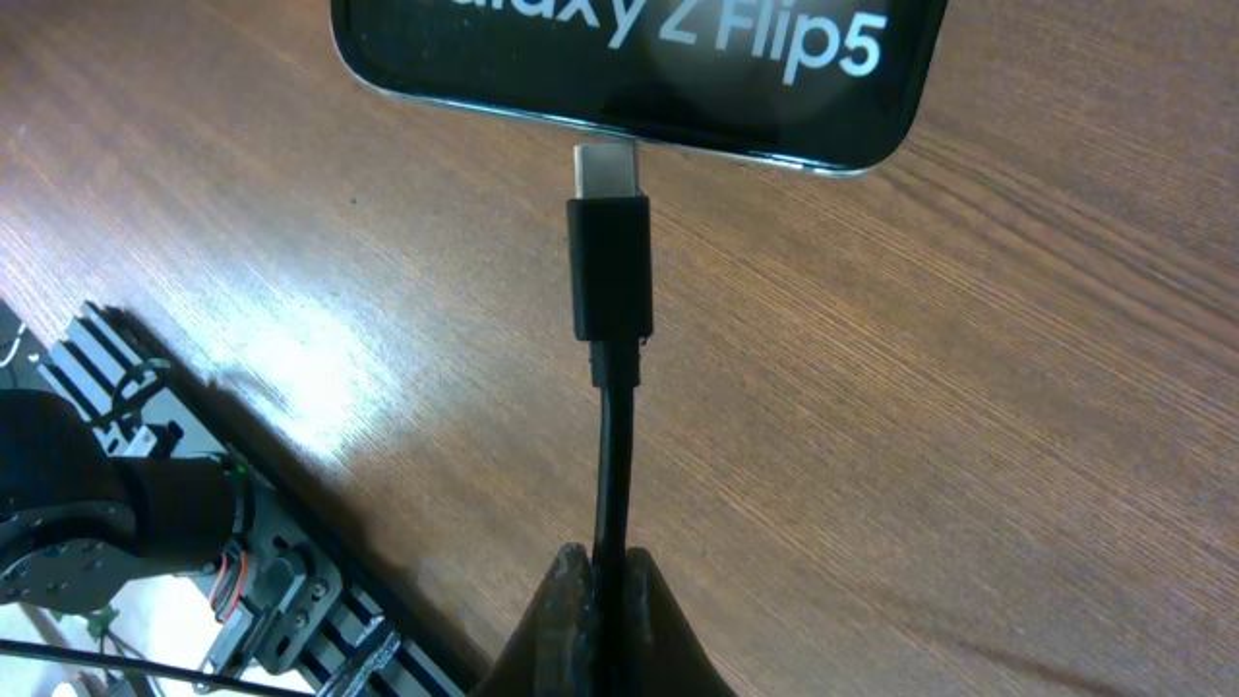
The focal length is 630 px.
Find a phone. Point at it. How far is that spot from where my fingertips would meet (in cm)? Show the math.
Where the fingertips would meet: pixel (612, 577), depth ≈ 9.5 cm
Phone: pixel (771, 80), depth ≈ 7.3 cm
Ahead = object depth − fingertip depth = 7.3 − 9.5 = -2.2 cm
Right of the fingertips ≈ 1.9 cm
Down from the fingertips ≈ -6.6 cm
Total distance = √(ahead² + right² + down²) = √((-2.2)² + 1.9² + (-6.6)²) = 7.2 cm
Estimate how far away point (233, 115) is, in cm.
45.7
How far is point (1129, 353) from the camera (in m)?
0.271
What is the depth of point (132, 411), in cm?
39.1
